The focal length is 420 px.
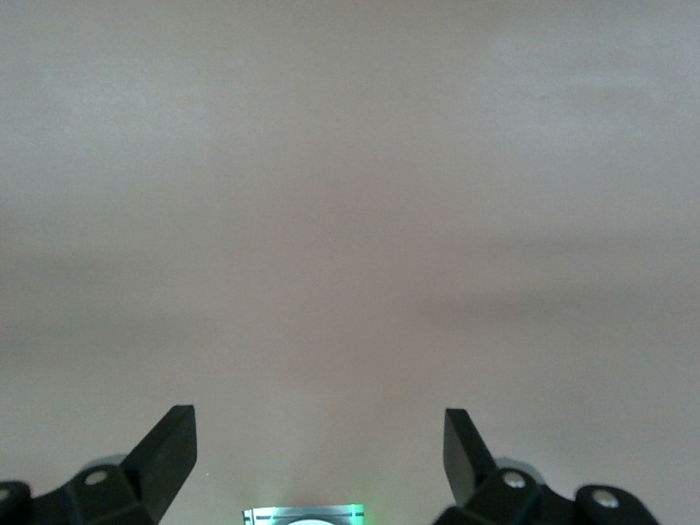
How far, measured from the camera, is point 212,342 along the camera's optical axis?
60.9 centimetres

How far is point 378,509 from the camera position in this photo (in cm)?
68.8

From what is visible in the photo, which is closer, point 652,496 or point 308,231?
point 308,231

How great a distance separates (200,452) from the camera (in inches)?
25.77

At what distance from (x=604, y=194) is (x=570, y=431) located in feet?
1.21

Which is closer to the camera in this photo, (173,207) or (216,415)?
(173,207)

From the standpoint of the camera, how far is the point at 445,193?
562 millimetres

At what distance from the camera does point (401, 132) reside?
1.777 feet

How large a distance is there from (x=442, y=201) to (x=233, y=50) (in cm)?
32.3

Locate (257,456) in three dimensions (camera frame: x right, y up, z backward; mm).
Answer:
(-149, -301, -659)

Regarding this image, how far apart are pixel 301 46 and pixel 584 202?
422 mm

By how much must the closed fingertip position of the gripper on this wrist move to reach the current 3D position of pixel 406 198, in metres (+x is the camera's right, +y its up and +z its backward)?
(0.082, 0.147, -0.399)

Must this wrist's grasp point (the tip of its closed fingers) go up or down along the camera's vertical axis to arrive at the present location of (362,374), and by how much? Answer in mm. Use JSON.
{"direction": "down", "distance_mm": 103}

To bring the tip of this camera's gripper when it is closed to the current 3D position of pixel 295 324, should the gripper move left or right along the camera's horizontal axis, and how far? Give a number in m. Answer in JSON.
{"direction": "left", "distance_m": 0.070}

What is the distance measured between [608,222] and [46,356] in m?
0.82

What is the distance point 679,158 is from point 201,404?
75.2 cm

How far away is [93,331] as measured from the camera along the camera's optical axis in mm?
600

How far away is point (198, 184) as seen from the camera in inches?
21.74

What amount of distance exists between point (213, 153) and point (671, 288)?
0.66 metres

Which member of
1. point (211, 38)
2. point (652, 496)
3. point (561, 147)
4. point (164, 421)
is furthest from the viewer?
point (652, 496)

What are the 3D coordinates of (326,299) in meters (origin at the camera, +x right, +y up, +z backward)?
(-0.037, -0.049, -0.595)

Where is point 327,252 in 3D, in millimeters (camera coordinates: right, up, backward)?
(-34, 16, -579)

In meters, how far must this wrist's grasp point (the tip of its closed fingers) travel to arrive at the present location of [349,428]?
0.52

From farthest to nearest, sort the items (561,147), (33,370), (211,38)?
(33,370)
(561,147)
(211,38)

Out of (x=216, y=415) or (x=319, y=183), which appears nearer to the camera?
(x=319, y=183)

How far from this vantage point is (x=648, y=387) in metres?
0.64

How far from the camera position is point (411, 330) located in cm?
61.0
